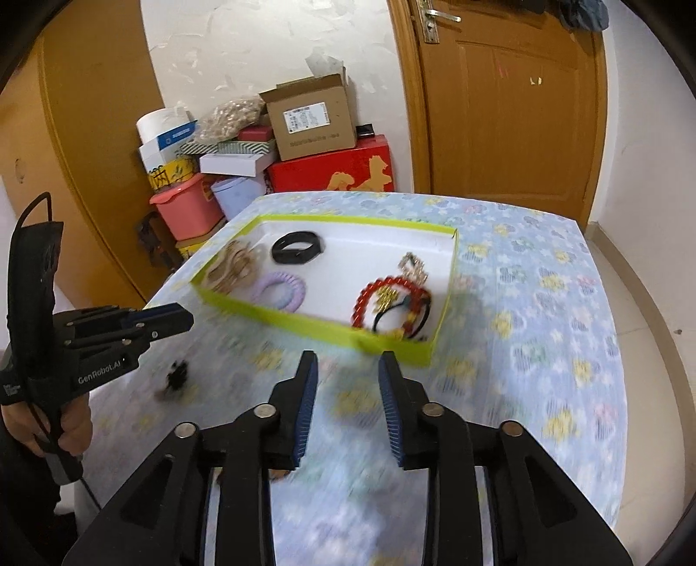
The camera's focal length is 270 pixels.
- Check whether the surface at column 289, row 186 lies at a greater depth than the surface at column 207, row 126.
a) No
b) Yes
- b) Yes
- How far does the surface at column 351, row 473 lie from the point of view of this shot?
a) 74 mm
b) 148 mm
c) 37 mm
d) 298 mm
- b) 148 mm
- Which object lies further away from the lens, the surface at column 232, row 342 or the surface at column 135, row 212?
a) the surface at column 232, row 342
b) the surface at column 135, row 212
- b) the surface at column 135, row 212
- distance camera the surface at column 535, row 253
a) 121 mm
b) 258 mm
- b) 258 mm
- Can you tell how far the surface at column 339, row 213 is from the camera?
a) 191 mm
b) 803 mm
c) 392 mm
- c) 392 mm
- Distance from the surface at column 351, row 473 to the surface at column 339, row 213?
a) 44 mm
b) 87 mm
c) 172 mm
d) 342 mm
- d) 342 mm
